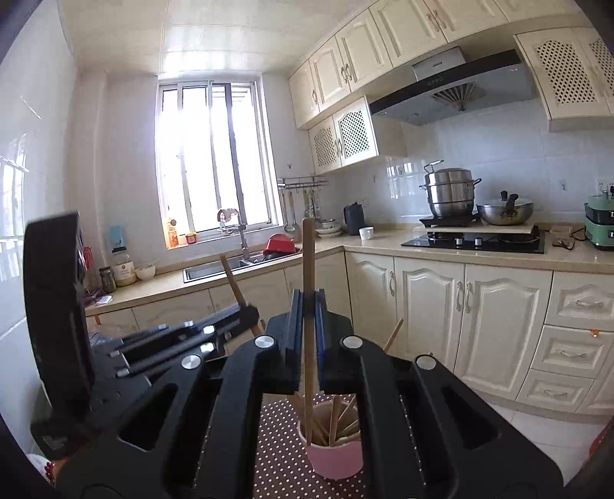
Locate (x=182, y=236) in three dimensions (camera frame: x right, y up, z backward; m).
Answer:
(-0.910, 0.006, -1.550)

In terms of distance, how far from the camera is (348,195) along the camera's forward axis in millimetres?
2210

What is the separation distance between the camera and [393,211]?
5.975ft

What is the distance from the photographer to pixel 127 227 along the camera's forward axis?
1257 millimetres

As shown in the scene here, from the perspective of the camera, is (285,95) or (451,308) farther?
(285,95)

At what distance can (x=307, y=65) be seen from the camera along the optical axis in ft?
5.272

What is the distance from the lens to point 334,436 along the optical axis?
0.666 ft

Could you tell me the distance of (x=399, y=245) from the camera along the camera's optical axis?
1191mm

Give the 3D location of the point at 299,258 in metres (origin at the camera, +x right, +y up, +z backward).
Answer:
(-0.046, -0.119, -1.341)

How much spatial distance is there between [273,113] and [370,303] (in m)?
1.693

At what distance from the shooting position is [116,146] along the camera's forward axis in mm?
1180

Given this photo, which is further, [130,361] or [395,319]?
[395,319]

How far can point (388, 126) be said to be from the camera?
1.469m

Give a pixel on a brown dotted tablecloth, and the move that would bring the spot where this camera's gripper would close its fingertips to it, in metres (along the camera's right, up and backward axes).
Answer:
(278, 438), offset (-0.051, -0.295, -0.154)

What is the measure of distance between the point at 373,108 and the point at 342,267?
983mm

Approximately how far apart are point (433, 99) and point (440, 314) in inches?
42.45

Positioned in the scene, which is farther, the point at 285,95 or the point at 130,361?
the point at 285,95

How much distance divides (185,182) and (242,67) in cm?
109.5
